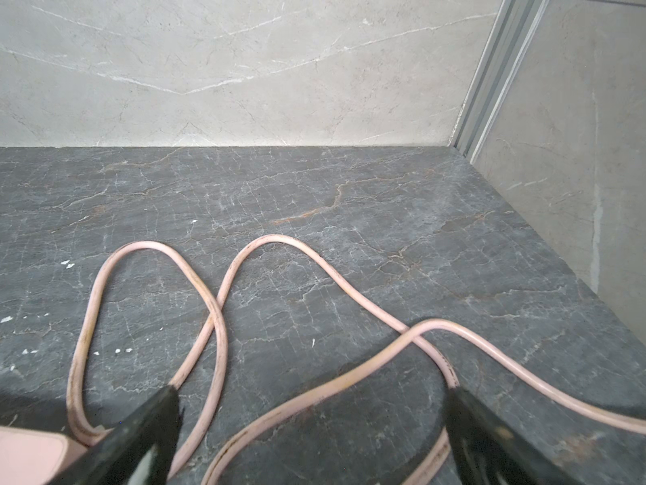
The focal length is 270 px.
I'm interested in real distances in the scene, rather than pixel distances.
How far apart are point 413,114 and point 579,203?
0.240 meters

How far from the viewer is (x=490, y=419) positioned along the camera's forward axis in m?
0.074

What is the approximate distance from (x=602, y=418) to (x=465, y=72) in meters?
0.409

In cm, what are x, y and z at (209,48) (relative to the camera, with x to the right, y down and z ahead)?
(-14.5, -23.1, 34.4)

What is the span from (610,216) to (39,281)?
1.791 feet

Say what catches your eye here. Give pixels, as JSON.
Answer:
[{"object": "pale pink cord", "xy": [216, 312]}]

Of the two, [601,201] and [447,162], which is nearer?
[601,201]

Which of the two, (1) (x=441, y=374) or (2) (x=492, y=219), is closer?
(1) (x=441, y=374)

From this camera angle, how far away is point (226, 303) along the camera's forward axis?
216 mm

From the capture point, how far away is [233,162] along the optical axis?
0.368m

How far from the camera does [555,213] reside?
34.0cm

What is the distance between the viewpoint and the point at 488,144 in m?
0.441

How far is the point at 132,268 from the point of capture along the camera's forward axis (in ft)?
0.769

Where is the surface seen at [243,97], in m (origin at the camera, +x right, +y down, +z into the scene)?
(-0.114, -0.191, 0.383)

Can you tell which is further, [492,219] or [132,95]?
[132,95]

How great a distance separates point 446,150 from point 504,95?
9.9cm

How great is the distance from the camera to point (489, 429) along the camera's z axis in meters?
0.072

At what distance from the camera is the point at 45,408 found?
0.160 metres
